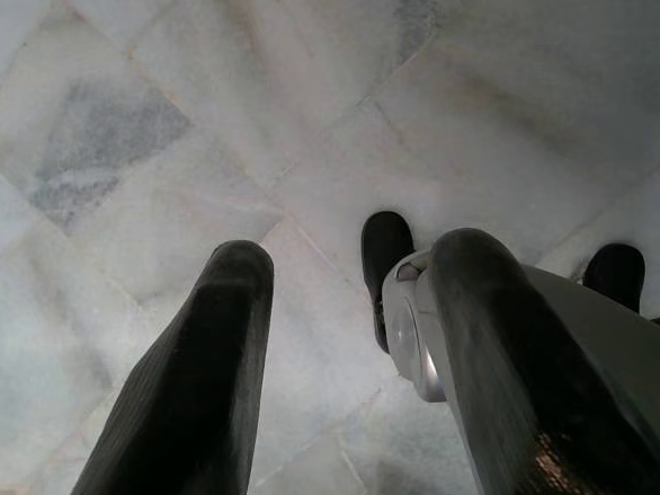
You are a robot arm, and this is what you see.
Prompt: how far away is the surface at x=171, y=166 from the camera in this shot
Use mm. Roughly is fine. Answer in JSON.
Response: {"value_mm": 634}

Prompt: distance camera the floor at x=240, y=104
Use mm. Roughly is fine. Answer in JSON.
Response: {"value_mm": 621}

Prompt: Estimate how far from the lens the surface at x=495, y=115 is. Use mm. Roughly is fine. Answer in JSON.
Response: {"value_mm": 623}

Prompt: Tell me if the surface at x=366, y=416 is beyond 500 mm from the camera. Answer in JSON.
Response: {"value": true}

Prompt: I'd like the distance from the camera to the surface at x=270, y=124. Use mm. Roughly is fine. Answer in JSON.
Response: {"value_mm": 622}

